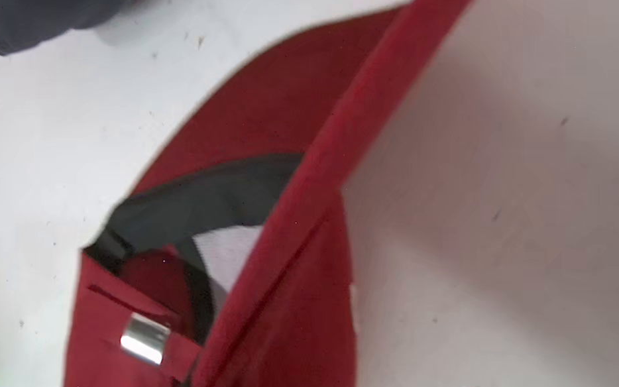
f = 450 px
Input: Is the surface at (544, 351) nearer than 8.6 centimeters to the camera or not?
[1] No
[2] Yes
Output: 1
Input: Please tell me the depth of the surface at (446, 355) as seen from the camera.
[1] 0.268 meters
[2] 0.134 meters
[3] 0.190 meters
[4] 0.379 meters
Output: 3
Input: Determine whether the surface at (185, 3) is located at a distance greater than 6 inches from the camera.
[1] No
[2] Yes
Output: 2
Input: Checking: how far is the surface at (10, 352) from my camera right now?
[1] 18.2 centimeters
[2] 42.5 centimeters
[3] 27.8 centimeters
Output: 3
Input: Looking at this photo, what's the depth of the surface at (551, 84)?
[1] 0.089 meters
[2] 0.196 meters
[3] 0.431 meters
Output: 2
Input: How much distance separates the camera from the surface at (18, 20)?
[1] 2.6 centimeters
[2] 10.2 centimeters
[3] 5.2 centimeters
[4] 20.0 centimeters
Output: 4
